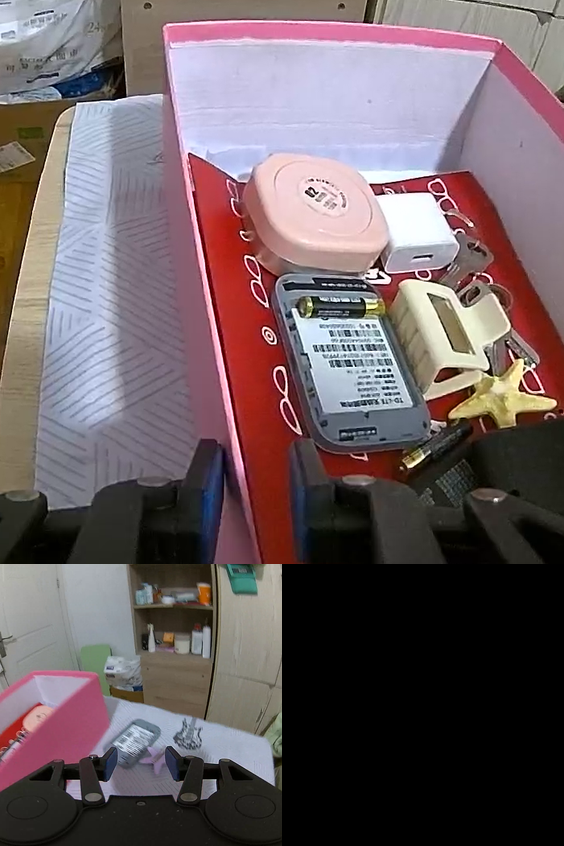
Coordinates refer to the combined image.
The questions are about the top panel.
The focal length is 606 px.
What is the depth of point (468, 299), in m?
0.33
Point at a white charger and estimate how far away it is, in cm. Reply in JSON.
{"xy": [418, 232], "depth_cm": 33.4}
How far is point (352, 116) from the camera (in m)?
0.36
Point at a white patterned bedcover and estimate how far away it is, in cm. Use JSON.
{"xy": [112, 301], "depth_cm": 31.5}
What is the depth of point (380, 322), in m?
0.30
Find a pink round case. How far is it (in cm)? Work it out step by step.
Pixel: (315, 209)
Endpoints: (242, 212), (381, 214)
Size in pixels = √((381 - 242)² + (214 - 212)²) = 139 px
Actual size ≈ 7.9 cm
Distance from the camera = focal length × actual size / size in pixels = 606 × 7.9 / 139 = 34.4 cm
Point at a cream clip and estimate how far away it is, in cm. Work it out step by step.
Pixel: (447, 333)
Endpoints: (434, 282), (476, 385)
Size in pixels = √((476 - 434)² + (385 - 282)²) = 111 px
Actual size ≈ 5.6 cm
Distance from the camera = focal length × actual size / size in pixels = 606 × 5.6 / 111 = 30.6 cm
